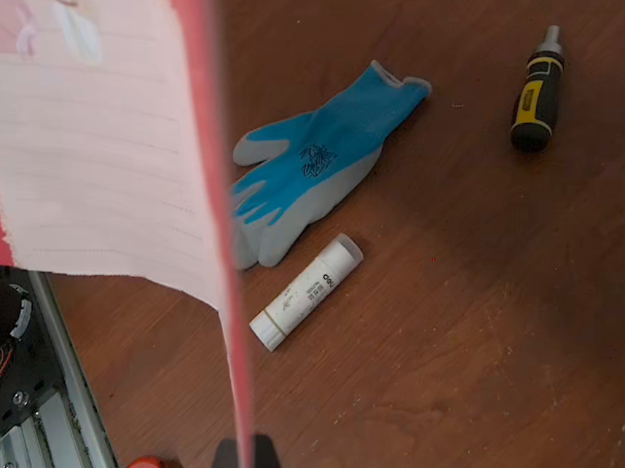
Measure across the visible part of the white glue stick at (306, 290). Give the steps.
Physical span ≈ 9.7 cm
Edges: (259, 338), (354, 243)
Apparent span = sqrt((354 - 259)^2 + (338 - 243)^2) = 134 px
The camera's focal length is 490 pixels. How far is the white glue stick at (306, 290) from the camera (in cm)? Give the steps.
Distance = focal length * physical span / apparent span = 490 * 9.7 / 134 = 35.5 cm
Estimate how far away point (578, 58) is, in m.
0.404
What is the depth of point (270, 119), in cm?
50.9
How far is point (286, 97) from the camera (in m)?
0.515
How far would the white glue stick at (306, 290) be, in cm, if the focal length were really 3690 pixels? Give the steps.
Distance = focal length * physical span / apparent span = 3690 * 9.7 / 134 = 267.1 cm
